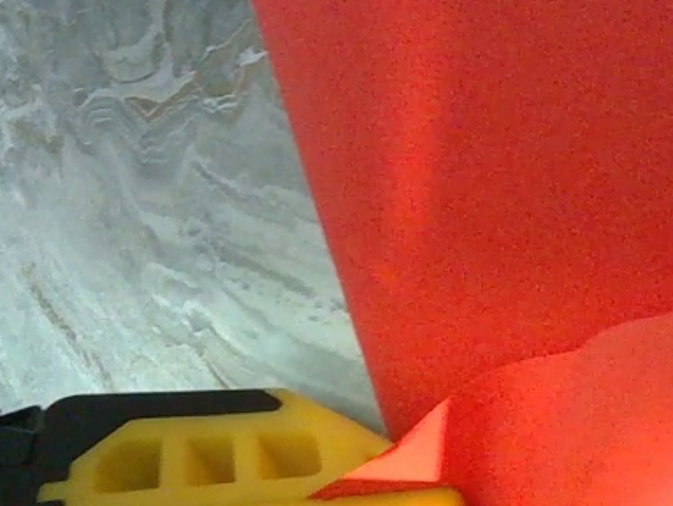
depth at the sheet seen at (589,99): 9 cm
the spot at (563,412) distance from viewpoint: 10 cm
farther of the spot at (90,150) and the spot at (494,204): The spot at (90,150)
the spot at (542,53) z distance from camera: 9 cm
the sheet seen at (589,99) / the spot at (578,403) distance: 4 cm
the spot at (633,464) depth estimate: 9 cm
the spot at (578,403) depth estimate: 10 cm
